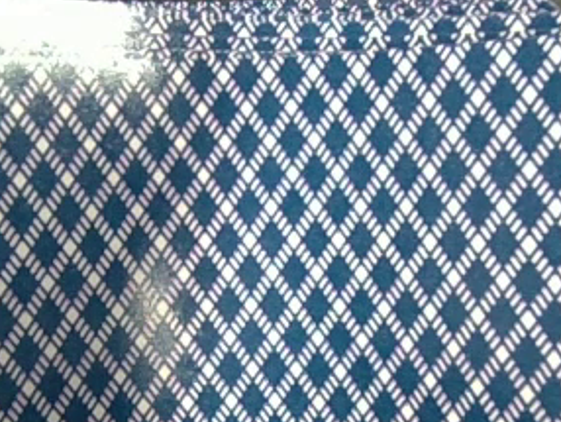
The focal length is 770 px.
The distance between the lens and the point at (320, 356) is 7 cm.
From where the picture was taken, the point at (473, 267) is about 7 cm away.
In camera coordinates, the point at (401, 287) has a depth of 7 cm.
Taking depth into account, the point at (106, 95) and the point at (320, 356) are 3 cm apart.
